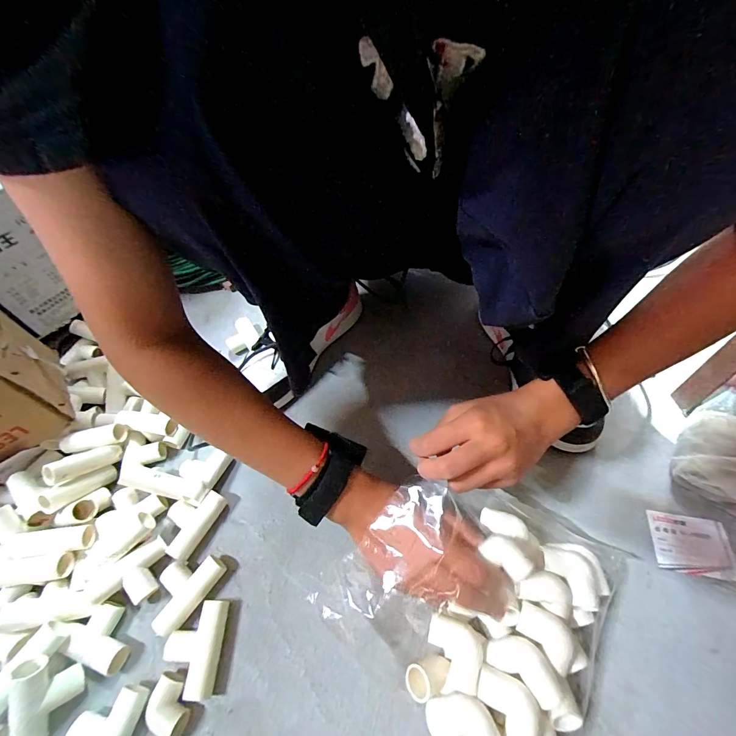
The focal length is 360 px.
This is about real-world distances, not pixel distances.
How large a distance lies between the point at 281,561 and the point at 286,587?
25mm

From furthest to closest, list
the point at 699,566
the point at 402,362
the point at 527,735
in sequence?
the point at 402,362 > the point at 699,566 > the point at 527,735

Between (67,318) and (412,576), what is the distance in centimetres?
65.9

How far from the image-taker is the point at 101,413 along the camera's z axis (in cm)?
48.8

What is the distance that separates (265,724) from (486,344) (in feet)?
1.590

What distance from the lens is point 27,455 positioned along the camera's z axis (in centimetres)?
43.5

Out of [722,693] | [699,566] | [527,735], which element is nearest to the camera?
[527,735]

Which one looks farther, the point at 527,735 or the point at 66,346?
the point at 66,346

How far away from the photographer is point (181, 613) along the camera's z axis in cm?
34.7

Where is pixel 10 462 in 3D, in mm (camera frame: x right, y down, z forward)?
(-419, 111, 421)

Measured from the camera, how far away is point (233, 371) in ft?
0.995

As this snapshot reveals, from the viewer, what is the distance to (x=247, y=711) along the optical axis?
1.035 feet

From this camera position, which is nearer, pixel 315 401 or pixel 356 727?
pixel 356 727

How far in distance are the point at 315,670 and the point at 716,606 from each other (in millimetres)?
368

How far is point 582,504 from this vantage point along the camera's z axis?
0.390m

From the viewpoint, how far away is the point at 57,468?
0.396 metres

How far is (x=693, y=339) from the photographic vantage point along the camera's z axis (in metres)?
0.270

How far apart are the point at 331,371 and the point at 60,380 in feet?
1.181

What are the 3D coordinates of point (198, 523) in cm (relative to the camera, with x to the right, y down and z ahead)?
(-18.4, 16.9, 39.0)

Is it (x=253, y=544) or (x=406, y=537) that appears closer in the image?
(x=406, y=537)

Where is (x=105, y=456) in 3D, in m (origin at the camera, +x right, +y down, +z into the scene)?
(-0.318, 0.107, 0.436)

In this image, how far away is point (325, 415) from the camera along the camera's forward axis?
0.494m

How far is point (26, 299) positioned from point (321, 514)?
56.2cm
